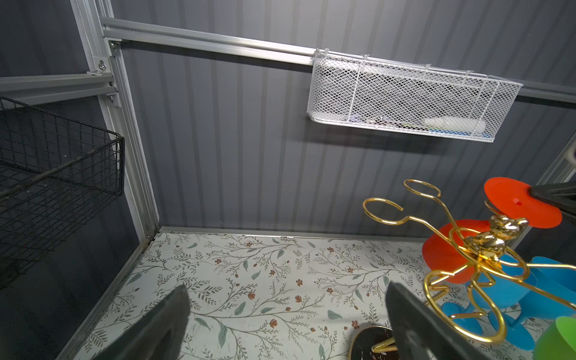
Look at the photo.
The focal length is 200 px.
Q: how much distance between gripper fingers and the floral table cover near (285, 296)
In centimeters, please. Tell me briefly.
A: roughly 41.6cm
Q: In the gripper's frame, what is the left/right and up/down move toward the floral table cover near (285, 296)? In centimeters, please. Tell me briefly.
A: The gripper should go 0.4cm to the left and 34.1cm down.
